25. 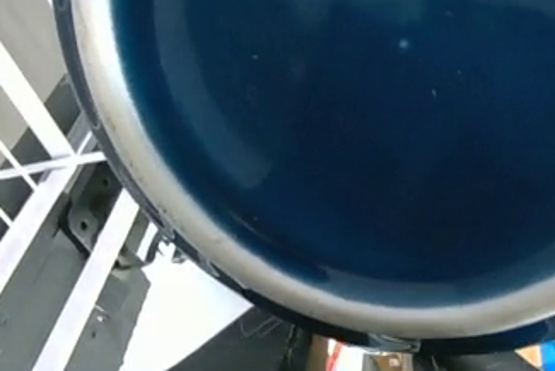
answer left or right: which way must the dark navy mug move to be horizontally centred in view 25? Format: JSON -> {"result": "left"}
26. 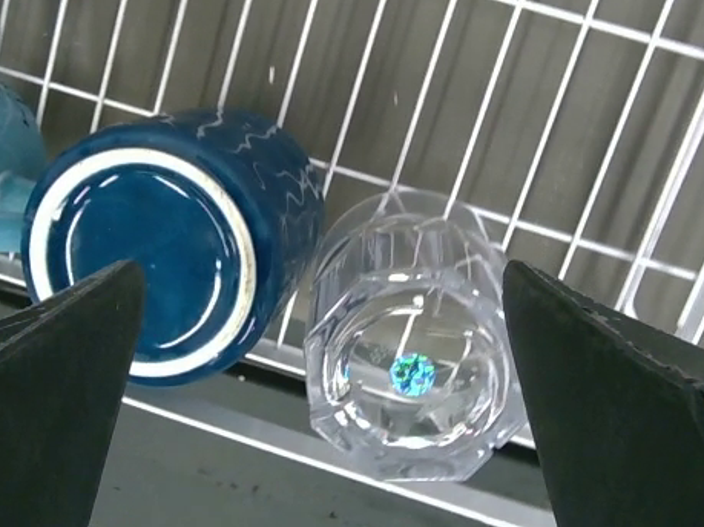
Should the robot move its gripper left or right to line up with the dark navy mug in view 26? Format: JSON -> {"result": "left"}
